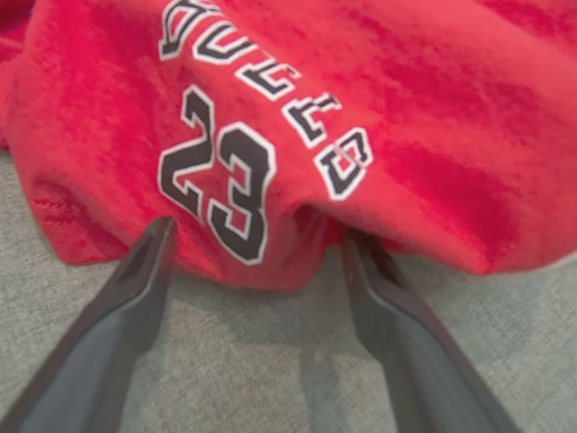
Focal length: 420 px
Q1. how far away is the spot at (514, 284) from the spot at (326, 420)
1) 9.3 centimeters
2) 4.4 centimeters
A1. 1) 9.3 centimeters

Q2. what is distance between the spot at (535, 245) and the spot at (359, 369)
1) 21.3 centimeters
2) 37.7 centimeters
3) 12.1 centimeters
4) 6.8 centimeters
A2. 4) 6.8 centimeters

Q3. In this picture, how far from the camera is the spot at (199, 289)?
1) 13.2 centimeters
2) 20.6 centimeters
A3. 1) 13.2 centimeters

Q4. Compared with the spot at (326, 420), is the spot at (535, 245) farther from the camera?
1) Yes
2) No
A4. 2) No

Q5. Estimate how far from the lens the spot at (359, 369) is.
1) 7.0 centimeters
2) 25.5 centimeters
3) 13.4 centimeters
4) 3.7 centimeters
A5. 3) 13.4 centimeters

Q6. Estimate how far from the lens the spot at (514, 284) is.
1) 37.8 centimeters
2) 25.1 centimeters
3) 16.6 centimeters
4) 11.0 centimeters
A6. 3) 16.6 centimeters

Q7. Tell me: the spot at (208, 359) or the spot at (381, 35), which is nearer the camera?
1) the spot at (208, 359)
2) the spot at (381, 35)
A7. 2) the spot at (381, 35)

